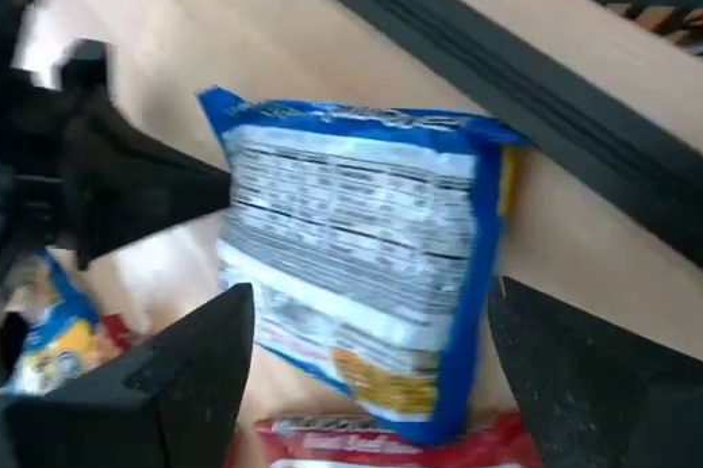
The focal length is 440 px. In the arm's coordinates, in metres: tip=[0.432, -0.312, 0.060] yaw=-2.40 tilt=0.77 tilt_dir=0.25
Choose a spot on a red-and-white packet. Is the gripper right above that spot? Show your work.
Red-and-white packet: pixel (318, 447)
Spot straight below the gripper: (425, 293)
Error right in the image ≈ -0.050 m
Error up in the image ≈ -0.068 m
Image right, in the arm's axes = (cos(yaw), sin(yaw)) = (cos(-2.40), sin(-2.40)) = (-0.737, -0.675)
Image up, in the arm's axes = (-sin(yaw), cos(yaw)) = (0.675, -0.737)
Move = error right × image right + error up × image up = -0.050 × (-0.737, -0.675) + (-0.068) × (0.675, -0.737) = (-0.009, 0.084) m
Target = tip + move = (0.432, -0.312) + (-0.009, 0.084) = (0.423, -0.228) m
Distance to move = √((-0.009)² + 0.084²) = 0.084 m
Lined up (within 0.02 m)? 0.084 ≥ 0.02, so no
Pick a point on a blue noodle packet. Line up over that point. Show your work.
Blue noodle packet: pixel (360, 234)
Spot straight below the gripper: (425, 293)
Error right in the image ≈ -0.024 m
Error up in the image ≈ 0.017 m
Image right, in the arm's axes = (cos(yaw), sin(yaw)) = (cos(-2.40), sin(-2.40)) = (-0.737, -0.675)
Image up, in the arm's axes = (-sin(yaw), cos(yaw)) = (0.675, -0.737)
Move = error right × image right + error up × image up = -0.024 × (-0.737, -0.675) + 0.017 × (0.675, -0.737) = (0.029, 0.004) m
Target = tip + move = (0.432, -0.312) + (0.029, 0.004) = (0.461, -0.308) m
Distance to move = √(0.029² + 0.004²) = 0.029 m
Lined up before moving (within 0.02 m)? 0.029 ≥ 0.02, so no
